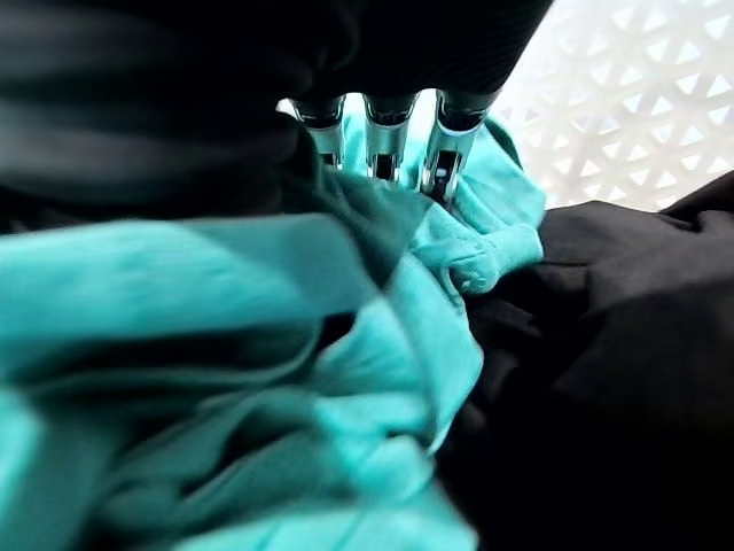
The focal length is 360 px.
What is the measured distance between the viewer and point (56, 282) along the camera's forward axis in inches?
1.93

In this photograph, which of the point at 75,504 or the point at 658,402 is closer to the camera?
the point at 75,504

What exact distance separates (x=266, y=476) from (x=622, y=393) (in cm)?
11.7

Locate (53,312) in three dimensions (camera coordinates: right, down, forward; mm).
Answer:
(-41, 3, 50)

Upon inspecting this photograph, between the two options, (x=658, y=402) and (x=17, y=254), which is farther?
(x=658, y=402)

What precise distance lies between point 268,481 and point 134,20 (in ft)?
0.221

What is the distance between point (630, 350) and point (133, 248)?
14.6cm

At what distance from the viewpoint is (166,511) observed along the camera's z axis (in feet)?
0.185

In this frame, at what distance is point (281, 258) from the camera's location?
2.42 inches

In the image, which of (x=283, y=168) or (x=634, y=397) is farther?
(x=634, y=397)

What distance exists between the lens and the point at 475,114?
0.320ft

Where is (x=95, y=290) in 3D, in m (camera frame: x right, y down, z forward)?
(-0.035, 0.000, 0.051)

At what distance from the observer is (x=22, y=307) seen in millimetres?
48

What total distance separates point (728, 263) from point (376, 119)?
5.06 inches

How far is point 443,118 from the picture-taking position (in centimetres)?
10.5

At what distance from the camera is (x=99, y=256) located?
50mm

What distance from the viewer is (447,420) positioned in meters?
0.078
